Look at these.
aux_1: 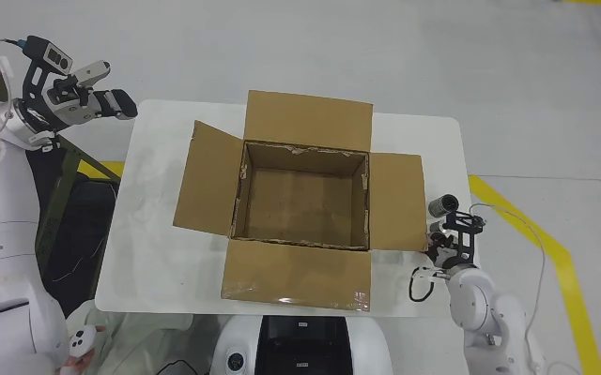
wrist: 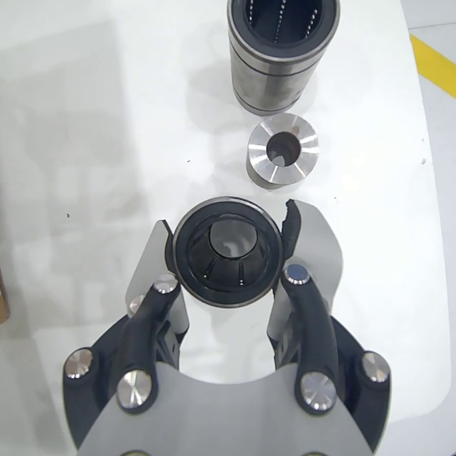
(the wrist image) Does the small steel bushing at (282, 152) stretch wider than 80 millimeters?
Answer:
No.
